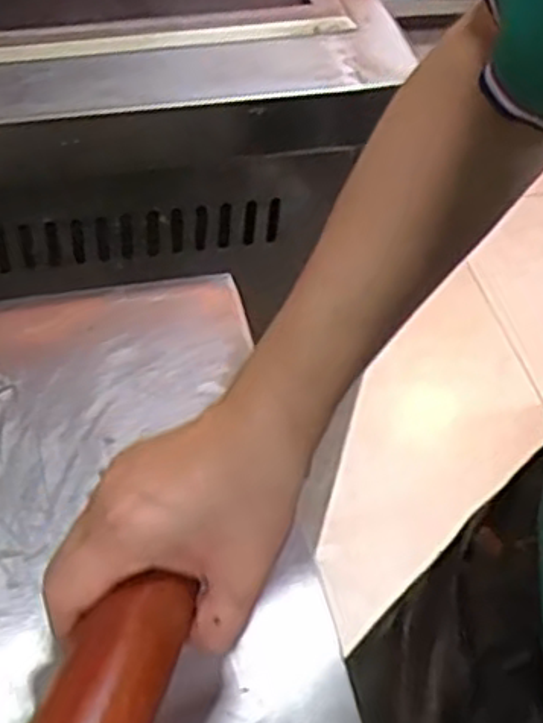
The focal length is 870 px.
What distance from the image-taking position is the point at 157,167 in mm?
635

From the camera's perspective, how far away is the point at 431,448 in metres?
1.592

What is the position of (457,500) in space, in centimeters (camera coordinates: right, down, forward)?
(31.6, 23.8, 157.4)

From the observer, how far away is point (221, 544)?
1.187 feet

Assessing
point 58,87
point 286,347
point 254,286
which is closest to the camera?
point 286,347

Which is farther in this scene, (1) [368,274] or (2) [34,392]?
(2) [34,392]

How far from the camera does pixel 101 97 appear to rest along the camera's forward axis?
59.1 centimetres

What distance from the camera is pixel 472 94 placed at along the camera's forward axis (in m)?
0.388

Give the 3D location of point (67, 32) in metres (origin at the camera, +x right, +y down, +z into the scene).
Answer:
(-0.154, -0.250, 0.632)

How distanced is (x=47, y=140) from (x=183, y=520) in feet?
1.116

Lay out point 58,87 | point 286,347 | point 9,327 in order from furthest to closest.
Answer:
point 58,87, point 9,327, point 286,347

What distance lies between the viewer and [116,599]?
35.6 centimetres

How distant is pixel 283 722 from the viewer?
42.4cm

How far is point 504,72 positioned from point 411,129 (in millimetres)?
56

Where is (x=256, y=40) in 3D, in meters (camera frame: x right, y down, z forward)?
(-0.011, -0.245, 0.649)

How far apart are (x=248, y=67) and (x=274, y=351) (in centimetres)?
31.9

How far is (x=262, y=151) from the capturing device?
0.642 meters

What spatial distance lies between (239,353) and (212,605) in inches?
8.67

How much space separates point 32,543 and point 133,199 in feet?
0.958

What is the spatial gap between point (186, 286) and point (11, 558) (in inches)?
8.48

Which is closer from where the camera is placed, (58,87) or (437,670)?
(437,670)

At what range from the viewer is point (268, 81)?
61.4 centimetres

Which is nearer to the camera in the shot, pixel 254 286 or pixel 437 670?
pixel 437 670
